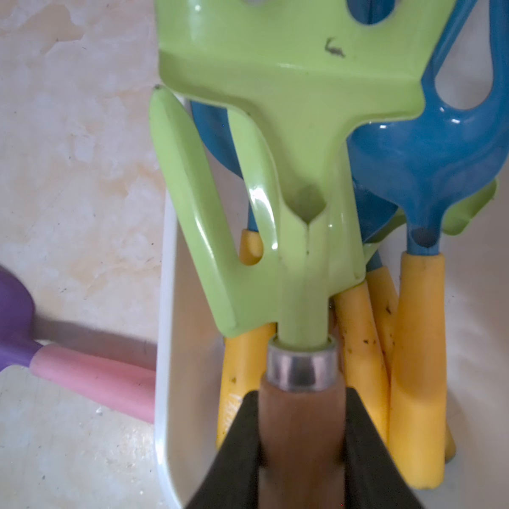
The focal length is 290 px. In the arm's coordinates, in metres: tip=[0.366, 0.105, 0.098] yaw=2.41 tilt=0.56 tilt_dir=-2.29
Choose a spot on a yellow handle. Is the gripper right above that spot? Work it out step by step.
Yellow handle: pixel (418, 357)
Spot straight below the gripper: (298, 413)
Gap right in the image ≈ 0.052 m
Gap up in the image ≈ 0.011 m
Image right, in the arm's axes = (cos(yaw), sin(yaw)) = (cos(2.41), sin(2.41)) = (-0.744, 0.668)
Image up, in the arm's axes = (-sin(yaw), cos(yaw)) = (-0.668, -0.744)
Move = gap right * image right + gap up * image up = 0.052 * (-0.744, 0.668) + 0.011 * (-0.668, -0.744) = (-0.046, 0.027) m
Goal = tip + move = (0.366, 0.105) + (-0.046, 0.027) = (0.320, 0.132) m
Length of the move = sqrt((-0.046)^2 + 0.027^2) = 0.053 m
Lined up (within 0.02 m)? 0.053 >= 0.02, so no
